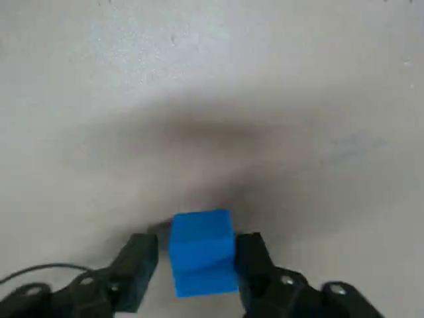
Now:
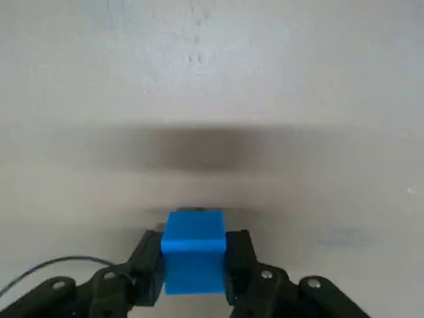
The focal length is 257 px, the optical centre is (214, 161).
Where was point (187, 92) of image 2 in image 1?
[110, 40]
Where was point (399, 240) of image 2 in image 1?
[413, 127]
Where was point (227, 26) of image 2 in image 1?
out of view
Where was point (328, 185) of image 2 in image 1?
[309, 91]
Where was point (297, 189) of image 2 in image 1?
[276, 107]
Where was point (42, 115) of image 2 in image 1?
out of view
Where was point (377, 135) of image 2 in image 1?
[345, 10]
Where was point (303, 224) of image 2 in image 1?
[297, 147]
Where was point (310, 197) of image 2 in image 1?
[294, 112]
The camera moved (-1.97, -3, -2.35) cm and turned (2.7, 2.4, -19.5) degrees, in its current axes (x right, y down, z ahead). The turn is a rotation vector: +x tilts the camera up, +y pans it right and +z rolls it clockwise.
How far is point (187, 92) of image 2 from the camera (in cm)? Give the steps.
Match in image 1: (110, 40)
Lens distortion: small
With the camera's turn undone = (110, 40) rotated by (-2.7, -2.4, 19.5) degrees = (144, 24)
Parallax in y = 24 - 92 = -68 px
Pixels from centre = 24 - 161 = -137 px
Depth = (focal length × move down - pixels from centre × move ahead) / parallax = (257 × (-3) - (-137) × (-2.35)) / (-68) = (-771 - 321.95) / (-68) = -1092.95 / (-68) = 16.1 cm
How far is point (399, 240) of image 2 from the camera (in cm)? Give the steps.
Match in image 1: (413, 127)
Lens distortion: small
With the camera's turn undone = (413, 127) rotated by (-2.7, -2.4, 19.5) degrees = (395, 204)
Parallax in y = 204 - 240 = -36 px
Pixels from centre = 204 - 161 = 43 px
Depth = (focal length × move down - pixels from centre × move ahead) / parallax = (257 × (-3) - 43 × (-2.35)) / (-36) = (-771 - (-101.05)) / (-36) = -669.95 / (-36) = 18.6 cm
